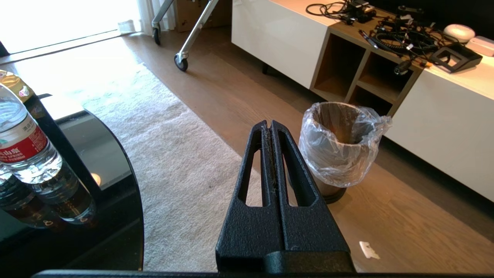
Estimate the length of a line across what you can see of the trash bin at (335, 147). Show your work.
Real size ~ 22.2 cm
Endpoints: (300, 131), (371, 165)
Size in pixels = sqrt((371 - 300)**2 + (165 - 131)**2) = 79 px
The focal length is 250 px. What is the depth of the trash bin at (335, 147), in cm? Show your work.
Distance from the camera = focal length * real size / size in pixels = 250 * 22.2 / 79 = 70.3 cm
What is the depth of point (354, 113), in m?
0.82
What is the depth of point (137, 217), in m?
0.38
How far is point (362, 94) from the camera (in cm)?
109.3
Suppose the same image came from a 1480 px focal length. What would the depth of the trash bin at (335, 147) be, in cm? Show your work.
Distance from the camera = focal length * real size / size in pixels = 1480 * 22.2 / 79 = 415.9 cm
